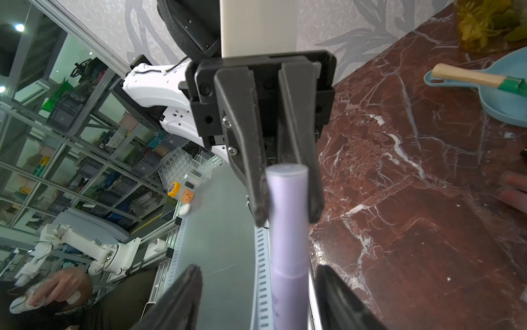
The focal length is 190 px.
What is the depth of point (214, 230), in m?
0.59
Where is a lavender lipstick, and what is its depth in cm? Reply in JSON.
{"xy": [288, 243], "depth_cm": 7.2}
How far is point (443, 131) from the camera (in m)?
0.33
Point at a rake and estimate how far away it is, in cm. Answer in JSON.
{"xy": [468, 76], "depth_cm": 30.3}
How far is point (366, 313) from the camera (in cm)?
6.4
